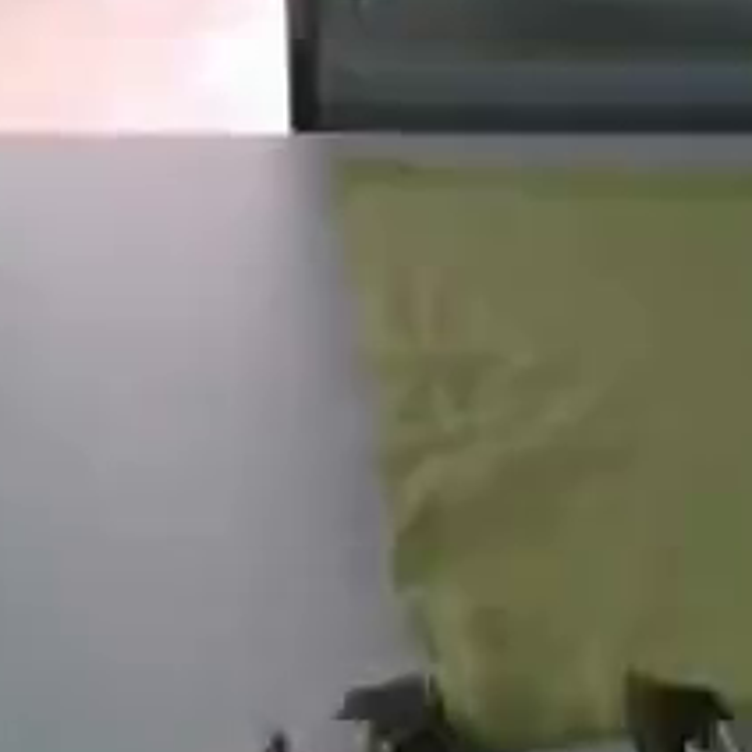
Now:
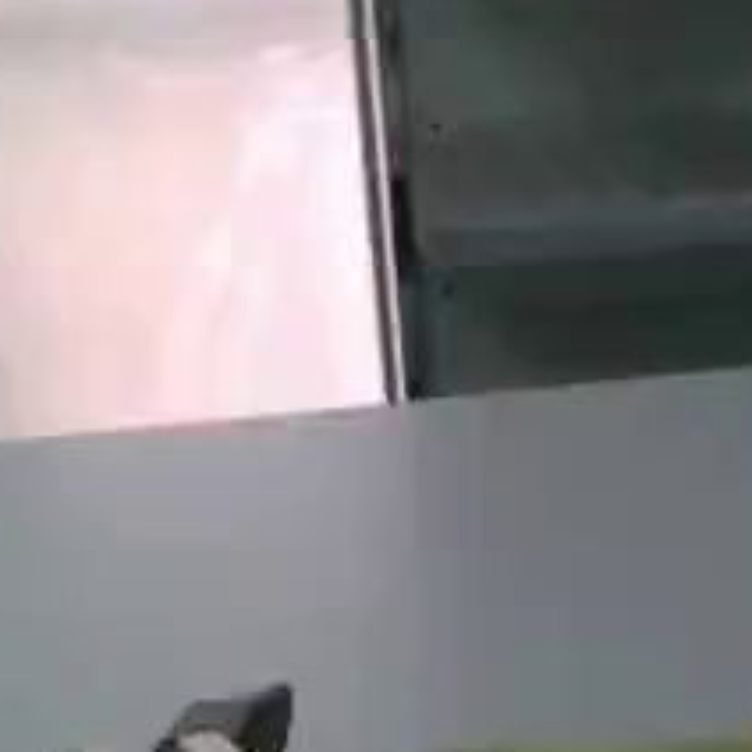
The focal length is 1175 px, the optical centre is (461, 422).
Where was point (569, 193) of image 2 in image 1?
[457, 55]
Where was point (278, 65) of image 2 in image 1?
out of view
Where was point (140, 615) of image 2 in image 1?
[19, 218]
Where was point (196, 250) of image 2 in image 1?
[127, 99]
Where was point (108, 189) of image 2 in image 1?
[46, 33]
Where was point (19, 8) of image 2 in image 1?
out of view
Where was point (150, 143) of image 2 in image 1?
out of view
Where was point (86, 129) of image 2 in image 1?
out of view
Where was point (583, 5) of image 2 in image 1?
out of view
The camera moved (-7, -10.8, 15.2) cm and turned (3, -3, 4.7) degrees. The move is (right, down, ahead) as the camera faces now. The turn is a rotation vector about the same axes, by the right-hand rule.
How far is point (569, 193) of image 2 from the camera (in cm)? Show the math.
Same point in image 1: (457, 55)
Lens distortion: small
With the camera's turn undone = (457, 55) rotated by (-3, 3, -4.7) degrees = (491, 120)
Disparity in x = 491 - 569 = -78 px
Pixels from centre = 491 - 461 = 30 px
Depth = (focal length * move right - pixels from centre * move ahead) / disparity = (1175 * (-7) - 30 * 15.2) / (-78) = (-8225 - 456) / (-78) = -8681 / (-78) = 111.3 cm
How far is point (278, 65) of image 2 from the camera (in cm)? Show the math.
Same point in image 1: out of view, so can't triangulate
Depth by eye ≈ 152.3 cm
